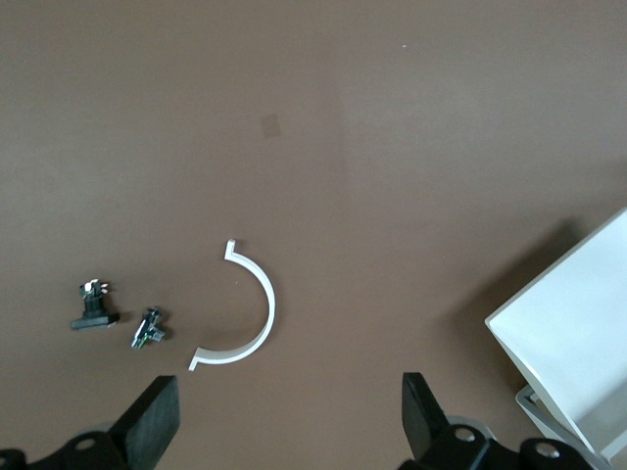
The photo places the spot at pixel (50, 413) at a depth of 54.3 centimetres.
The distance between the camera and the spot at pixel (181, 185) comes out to 51.6 centimetres.
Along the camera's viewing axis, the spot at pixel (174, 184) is 51.5 centimetres out.
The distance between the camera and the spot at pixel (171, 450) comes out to 56.8 centimetres.
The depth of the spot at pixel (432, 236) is 55.8 centimetres.
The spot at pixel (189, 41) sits 49.1 centimetres from the camera.
